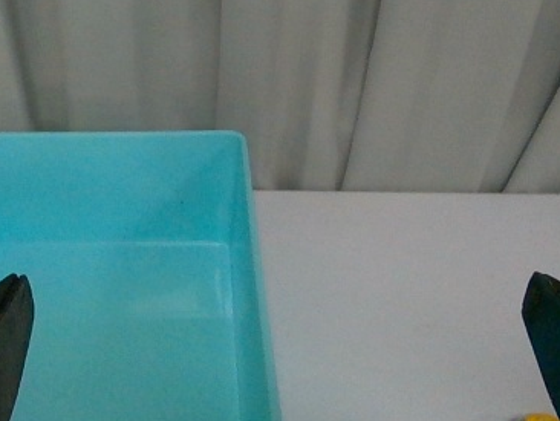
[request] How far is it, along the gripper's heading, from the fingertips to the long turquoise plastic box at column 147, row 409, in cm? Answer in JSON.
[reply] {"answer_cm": 16.3}
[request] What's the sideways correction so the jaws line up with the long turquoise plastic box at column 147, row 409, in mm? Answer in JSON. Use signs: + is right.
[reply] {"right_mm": -48}
